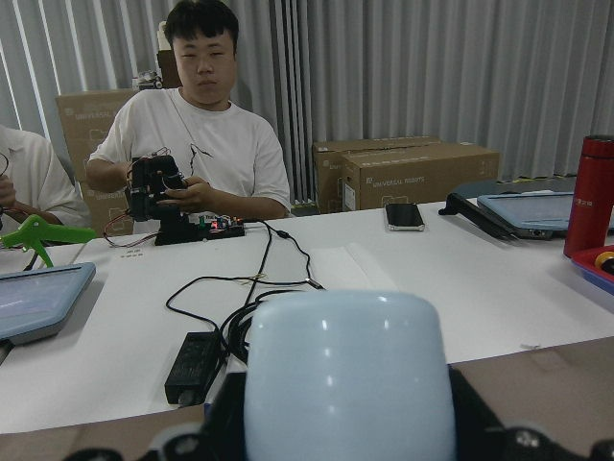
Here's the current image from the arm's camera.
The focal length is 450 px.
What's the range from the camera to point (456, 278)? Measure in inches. Approximately 30.8 inches
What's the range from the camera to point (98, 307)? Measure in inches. Approximately 29.3 inches
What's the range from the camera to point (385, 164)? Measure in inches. Approximately 103.8 inches
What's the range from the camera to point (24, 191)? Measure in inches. Approximately 49.5 inches
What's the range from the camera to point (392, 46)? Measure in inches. Approximately 126.7 inches
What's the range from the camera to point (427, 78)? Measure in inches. Approximately 131.5 inches
